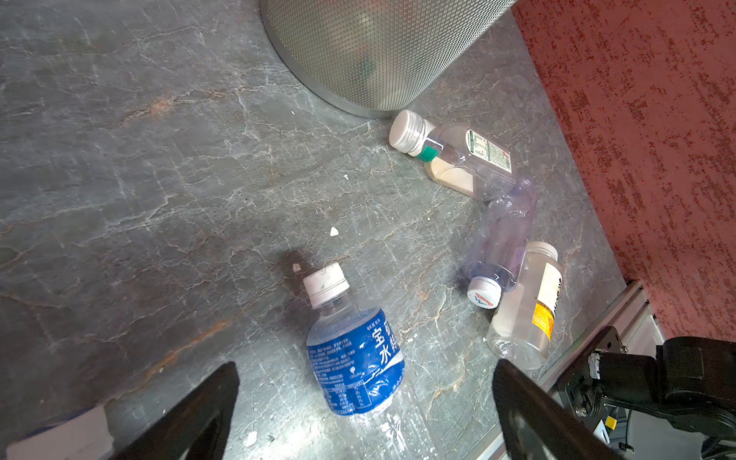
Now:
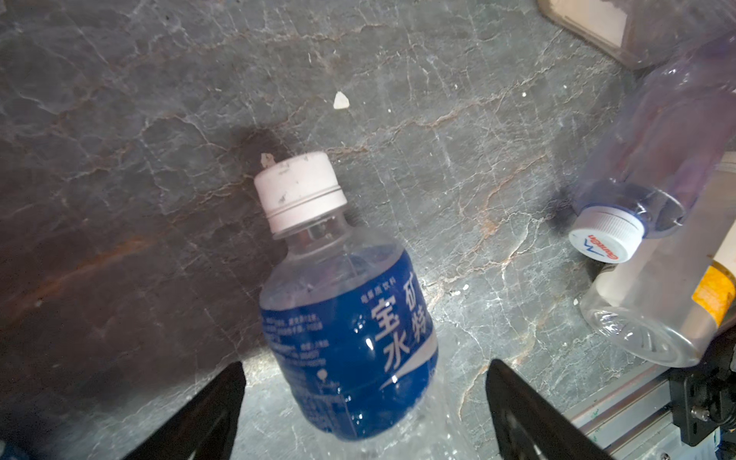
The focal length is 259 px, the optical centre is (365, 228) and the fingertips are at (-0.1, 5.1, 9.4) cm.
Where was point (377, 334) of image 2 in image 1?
[376, 345]
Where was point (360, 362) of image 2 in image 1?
[370, 360]
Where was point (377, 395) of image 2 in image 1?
[379, 378]
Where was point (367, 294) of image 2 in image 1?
[369, 326]
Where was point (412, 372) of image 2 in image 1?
[393, 365]
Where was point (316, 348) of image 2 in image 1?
[348, 356]
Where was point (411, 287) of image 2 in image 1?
[387, 325]
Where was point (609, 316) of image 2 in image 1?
[503, 344]
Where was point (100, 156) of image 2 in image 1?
[206, 274]
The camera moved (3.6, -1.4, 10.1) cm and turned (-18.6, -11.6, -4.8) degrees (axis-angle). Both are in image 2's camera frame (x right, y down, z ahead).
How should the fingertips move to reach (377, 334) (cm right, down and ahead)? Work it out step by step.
Match in image 1: (376, 345)
Lens distortion: small, but non-square pixels can throw off triangulation
Estimated depth: about 8.1 cm
Right of the camera: about 0.4 cm
Down from the camera: about 3.1 cm
Offset = (right, down, depth) - fingertips = (0.4, 3.1, 8.1) - (-0.1, 5.1, 9.4) = (0.5, -2.0, -1.3) cm
Between the fingers? no
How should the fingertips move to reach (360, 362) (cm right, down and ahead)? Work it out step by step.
Match in image 1: (370, 360)
Lens distortion: small
With the camera's turn undone = (370, 360) rotated by (18.6, 11.6, 4.8) degrees = (414, 270)
Parallax in y = 270 - 362 = -92 px
Pixels from centre = 270 - 228 = 42 px
Depth = (focal length * move down - pixels from centre * move ahead) / parallax = (259 * (-1.4) - 42 * 10.1) / (-92) = (-362.6 - 424.2) / (-92) = -786.8 / (-92) = 8.6 cm
Right of the camera: about -0.2 cm
Down from the camera: about 4.2 cm
Offset = (right, down, depth) - fingertips = (-0.2, 4.2, 8.6) - (-0.1, 5.1, 9.4) = (-0.1, -0.9, -0.8) cm
Between the fingers? maybe
